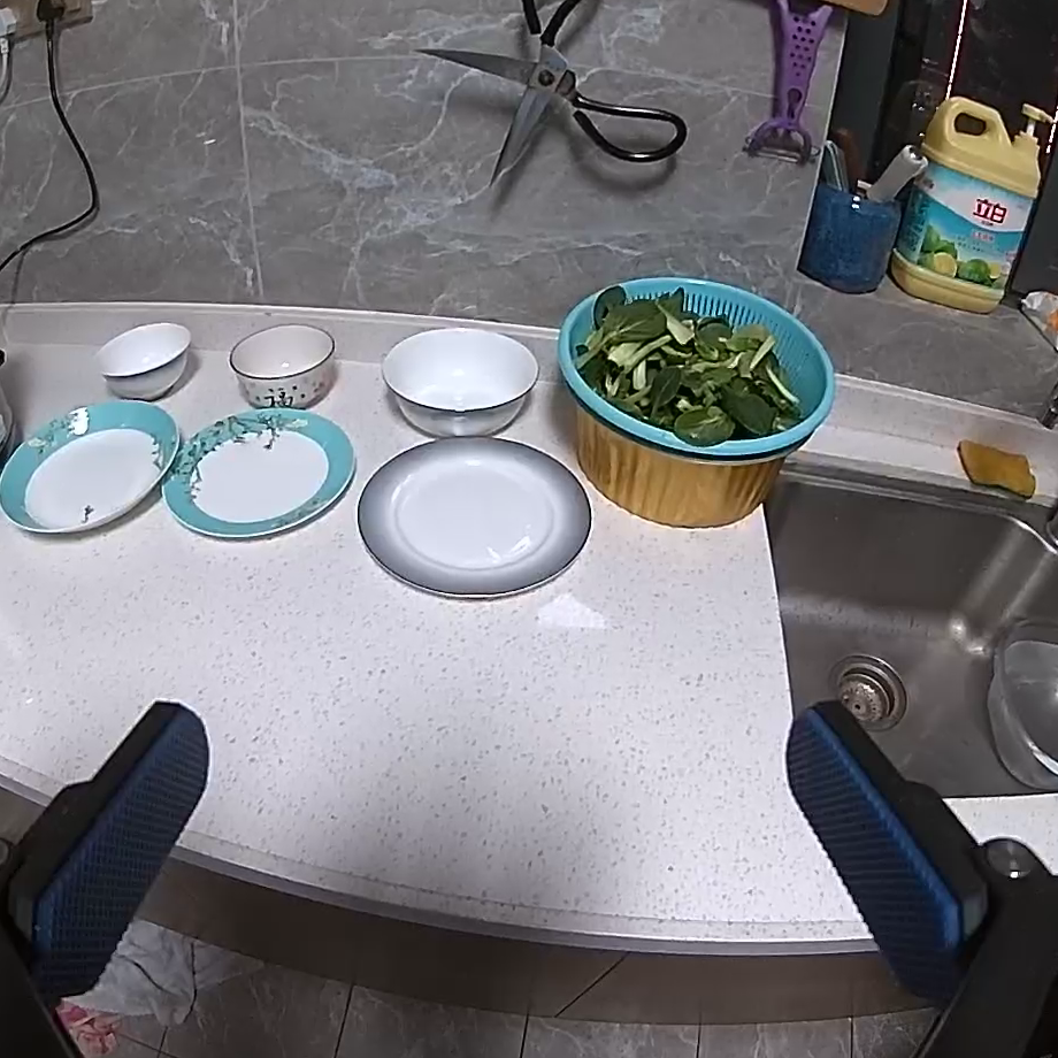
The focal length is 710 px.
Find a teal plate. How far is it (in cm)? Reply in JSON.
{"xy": [86, 468], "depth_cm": 67.1}
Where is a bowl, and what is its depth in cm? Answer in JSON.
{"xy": [457, 380], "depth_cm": 78.6}
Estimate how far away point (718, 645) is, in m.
0.561
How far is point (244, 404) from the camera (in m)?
0.767
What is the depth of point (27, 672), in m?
0.488
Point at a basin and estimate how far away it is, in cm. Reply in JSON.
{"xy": [904, 582], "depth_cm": 82.2}
